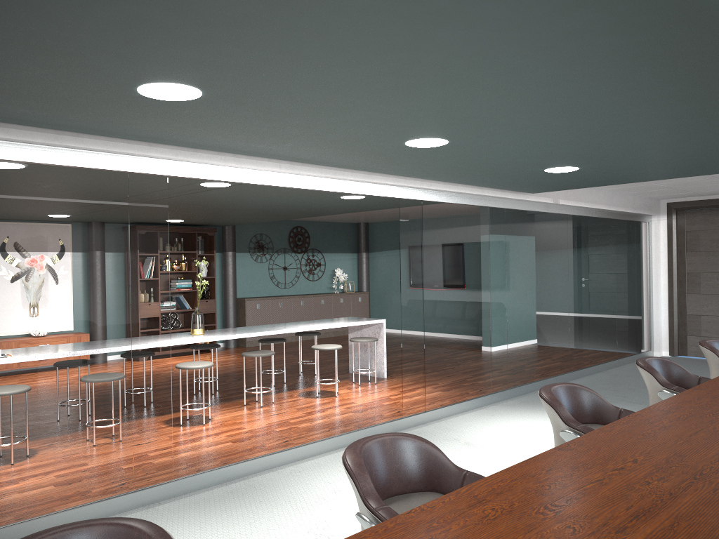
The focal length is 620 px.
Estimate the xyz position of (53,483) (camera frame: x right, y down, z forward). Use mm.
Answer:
(-1564, 1094, 3185)

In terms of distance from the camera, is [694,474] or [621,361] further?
[621,361]

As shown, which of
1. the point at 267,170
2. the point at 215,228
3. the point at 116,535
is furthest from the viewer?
the point at 215,228

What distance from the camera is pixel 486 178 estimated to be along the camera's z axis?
16.8ft

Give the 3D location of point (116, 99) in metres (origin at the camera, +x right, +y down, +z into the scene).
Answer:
(-1.00, -0.70, 2.56)

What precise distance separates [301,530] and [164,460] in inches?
38.8

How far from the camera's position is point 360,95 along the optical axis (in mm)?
2566

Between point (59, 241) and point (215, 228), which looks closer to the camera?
point (59, 241)

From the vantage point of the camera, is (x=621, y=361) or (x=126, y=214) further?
(x=621, y=361)

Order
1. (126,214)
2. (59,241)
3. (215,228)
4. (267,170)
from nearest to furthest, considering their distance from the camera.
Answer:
(59,241) < (126,214) < (267,170) < (215,228)

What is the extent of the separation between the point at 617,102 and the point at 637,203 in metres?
5.97

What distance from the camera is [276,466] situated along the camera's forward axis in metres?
4.15

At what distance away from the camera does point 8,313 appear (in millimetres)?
3044

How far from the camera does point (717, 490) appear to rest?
168 cm

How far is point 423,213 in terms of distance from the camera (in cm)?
526

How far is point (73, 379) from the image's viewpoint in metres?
3.26

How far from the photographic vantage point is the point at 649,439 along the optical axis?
2173 mm

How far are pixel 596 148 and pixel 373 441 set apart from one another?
2639 millimetres

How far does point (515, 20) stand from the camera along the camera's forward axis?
1.80m

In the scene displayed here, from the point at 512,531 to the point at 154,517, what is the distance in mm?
2495

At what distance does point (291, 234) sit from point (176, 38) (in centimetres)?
980

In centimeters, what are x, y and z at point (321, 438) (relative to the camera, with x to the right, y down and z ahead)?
(-30, 131, 482)

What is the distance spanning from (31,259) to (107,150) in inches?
26.9
